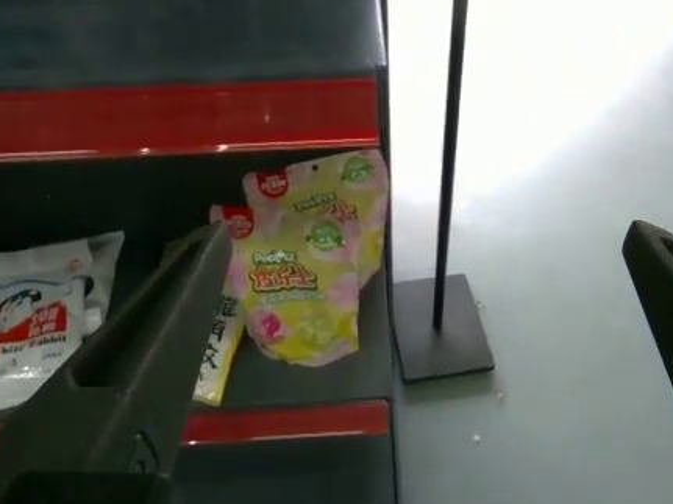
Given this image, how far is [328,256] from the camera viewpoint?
552 mm

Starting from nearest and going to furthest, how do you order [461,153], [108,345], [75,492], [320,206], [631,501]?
[75,492] < [108,345] < [320,206] < [631,501] < [461,153]

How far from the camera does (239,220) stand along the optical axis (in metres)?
0.579

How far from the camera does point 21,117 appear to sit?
31.8 centimetres

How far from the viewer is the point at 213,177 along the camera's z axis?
2.458 ft

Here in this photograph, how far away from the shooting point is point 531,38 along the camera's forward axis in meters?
1.990

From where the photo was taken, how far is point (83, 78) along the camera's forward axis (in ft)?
1.044

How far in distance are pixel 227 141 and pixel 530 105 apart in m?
1.661

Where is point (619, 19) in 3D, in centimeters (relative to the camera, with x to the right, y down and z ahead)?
(116.9, -96.5, 202.3)

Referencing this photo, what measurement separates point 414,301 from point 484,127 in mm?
760

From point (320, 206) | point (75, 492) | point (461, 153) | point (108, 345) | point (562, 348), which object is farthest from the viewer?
point (461, 153)

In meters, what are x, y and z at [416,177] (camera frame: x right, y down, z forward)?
(0.252, -0.232, 1.588)

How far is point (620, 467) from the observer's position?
989 millimetres

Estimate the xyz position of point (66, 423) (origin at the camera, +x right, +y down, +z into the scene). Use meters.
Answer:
(-0.036, 0.023, 0.074)

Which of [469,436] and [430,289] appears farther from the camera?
[430,289]

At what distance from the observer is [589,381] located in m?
1.111

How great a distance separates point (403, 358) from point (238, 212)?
2.290 feet

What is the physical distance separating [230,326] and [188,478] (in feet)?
1.461

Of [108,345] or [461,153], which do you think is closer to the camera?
[108,345]

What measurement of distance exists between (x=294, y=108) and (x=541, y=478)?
979mm

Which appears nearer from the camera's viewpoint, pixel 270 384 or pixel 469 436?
pixel 270 384

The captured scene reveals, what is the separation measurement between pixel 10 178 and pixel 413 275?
2.957 feet

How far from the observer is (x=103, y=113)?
1.029ft
